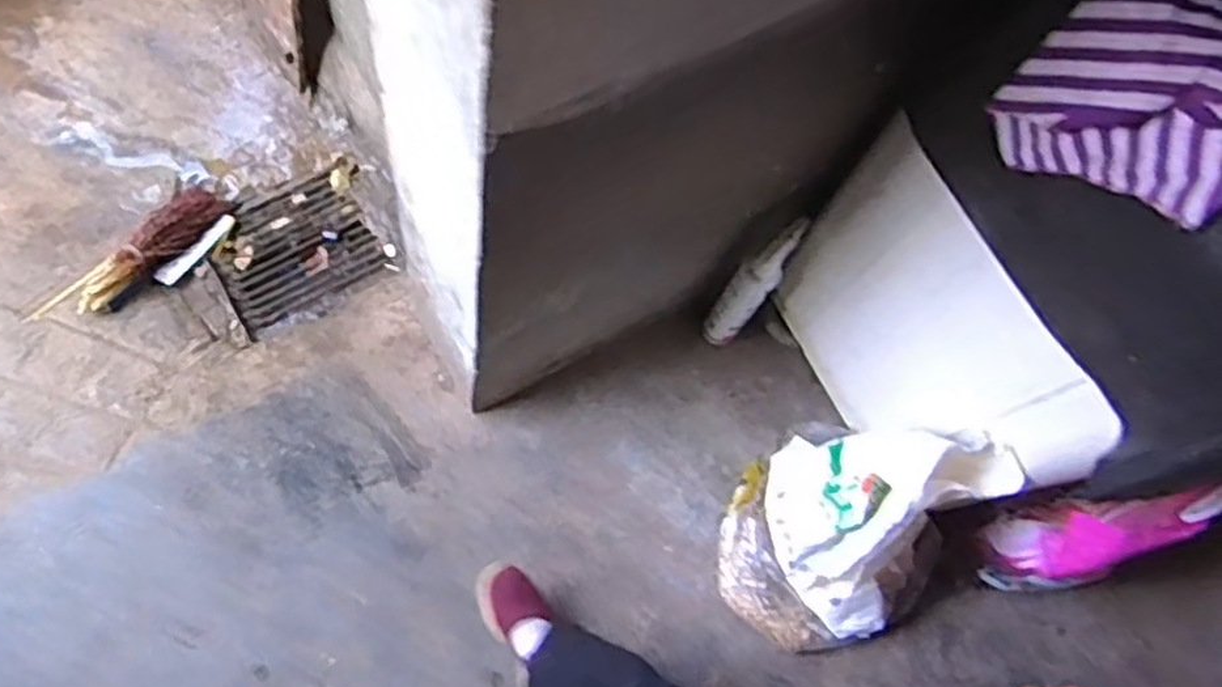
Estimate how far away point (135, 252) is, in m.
1.568
